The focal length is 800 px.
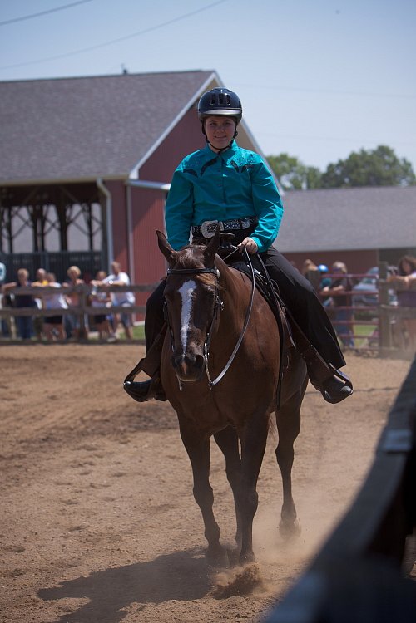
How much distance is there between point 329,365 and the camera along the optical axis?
584 centimetres

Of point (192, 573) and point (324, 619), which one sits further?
point (192, 573)

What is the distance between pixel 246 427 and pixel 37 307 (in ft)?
55.0

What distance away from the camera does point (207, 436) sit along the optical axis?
517 centimetres

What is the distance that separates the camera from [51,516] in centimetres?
634

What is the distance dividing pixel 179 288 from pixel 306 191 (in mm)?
52791

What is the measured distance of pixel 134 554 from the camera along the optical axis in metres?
5.43

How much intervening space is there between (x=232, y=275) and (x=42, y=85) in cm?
2890

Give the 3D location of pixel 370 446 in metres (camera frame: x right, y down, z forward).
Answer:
(1.77, 1.47, 8.64)

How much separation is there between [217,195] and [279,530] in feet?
8.05

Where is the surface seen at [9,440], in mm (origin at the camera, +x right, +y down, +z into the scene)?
(-2265, 1477, 9086)

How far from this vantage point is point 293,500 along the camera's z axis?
6.32 metres

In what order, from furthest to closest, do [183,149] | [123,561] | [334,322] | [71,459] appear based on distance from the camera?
[183,149] → [334,322] → [71,459] → [123,561]

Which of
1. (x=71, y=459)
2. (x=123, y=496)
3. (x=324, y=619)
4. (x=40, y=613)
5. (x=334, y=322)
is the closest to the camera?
(x=324, y=619)

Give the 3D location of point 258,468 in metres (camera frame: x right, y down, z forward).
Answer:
(0.32, 0.99, 5.00)

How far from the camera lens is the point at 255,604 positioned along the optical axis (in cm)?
442

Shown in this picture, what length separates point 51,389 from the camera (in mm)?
12484

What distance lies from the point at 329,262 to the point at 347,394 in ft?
144

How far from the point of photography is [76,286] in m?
19.8

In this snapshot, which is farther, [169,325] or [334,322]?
[334,322]

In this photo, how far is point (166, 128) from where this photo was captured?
2703cm

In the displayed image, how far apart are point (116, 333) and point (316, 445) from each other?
14.0 metres

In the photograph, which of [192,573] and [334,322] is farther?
[334,322]
